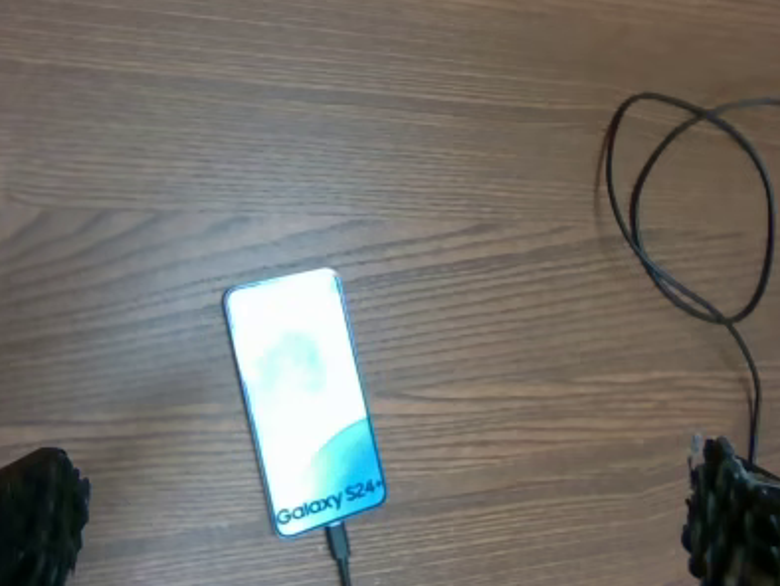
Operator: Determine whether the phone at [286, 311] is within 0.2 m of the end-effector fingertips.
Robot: Nope
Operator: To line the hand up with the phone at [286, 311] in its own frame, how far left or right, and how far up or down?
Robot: 0.068 m to the left, then 0.142 m down
